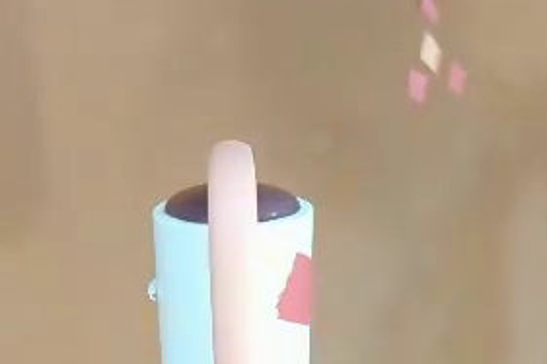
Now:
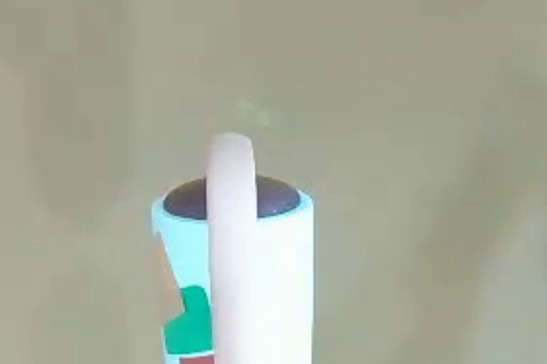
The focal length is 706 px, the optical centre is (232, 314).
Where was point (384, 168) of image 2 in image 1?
[409, 170]
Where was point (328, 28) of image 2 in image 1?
[347, 69]
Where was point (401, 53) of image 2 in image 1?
[403, 79]
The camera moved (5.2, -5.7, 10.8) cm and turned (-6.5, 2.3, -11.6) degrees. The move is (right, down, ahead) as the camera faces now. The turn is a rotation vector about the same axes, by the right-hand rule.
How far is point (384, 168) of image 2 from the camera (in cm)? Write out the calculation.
Match in image 1: (409, 170)
Lens distortion: too large to triangulate
Depth ≈ 44.2 cm
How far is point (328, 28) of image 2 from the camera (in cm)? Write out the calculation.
Match in image 1: (347, 69)
Lens distortion: too large to triangulate
Depth ≈ 36.7 cm
